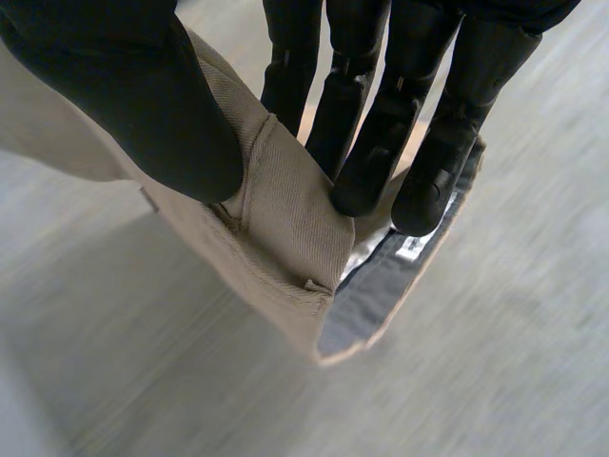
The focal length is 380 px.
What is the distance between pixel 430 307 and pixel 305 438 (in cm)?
23.1

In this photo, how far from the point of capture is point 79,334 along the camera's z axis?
55.0 centimetres

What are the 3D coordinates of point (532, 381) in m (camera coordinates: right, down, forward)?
(0.284, 0.191, 0.456)

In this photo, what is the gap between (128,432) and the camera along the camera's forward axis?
49.1 centimetres

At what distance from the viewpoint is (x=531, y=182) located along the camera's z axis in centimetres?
55.0

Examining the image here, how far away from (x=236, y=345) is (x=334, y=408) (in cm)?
15.4

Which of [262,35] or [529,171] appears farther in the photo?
[262,35]

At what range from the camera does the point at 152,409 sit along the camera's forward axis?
49.8 centimetres

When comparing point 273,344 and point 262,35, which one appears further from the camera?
point 262,35

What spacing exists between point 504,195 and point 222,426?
19.94 inches

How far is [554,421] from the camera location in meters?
0.44

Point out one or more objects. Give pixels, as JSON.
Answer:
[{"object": "shorts", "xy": [286, 210]}]

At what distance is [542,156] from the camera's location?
0.56 meters

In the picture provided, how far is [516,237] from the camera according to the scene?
523 mm

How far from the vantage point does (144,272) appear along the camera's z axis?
1.886 feet

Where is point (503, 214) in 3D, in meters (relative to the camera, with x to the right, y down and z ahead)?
(0.292, -0.015, 0.538)

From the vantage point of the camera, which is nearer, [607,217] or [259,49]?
[607,217]

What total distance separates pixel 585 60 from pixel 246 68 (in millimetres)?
578
